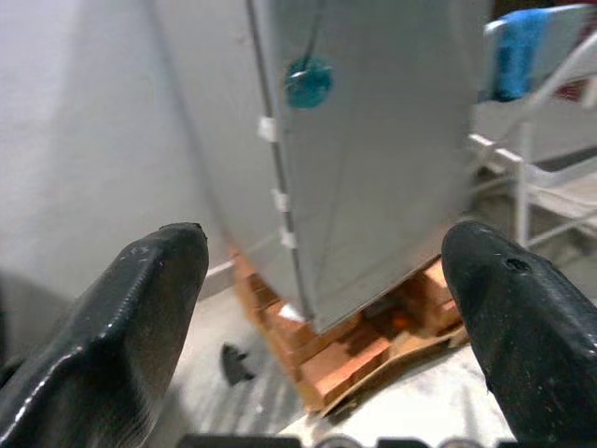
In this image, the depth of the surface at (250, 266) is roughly 94.3 cm.
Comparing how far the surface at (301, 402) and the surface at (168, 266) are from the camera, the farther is the surface at (301, 402).
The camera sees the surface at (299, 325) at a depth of 78.8 cm.
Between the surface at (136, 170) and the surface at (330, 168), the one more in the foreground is the surface at (330, 168).
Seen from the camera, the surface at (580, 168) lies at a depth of 79.5 cm.
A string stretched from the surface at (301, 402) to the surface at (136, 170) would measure 65.9 cm.
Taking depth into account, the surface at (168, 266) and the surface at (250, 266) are 88.0 cm apart.
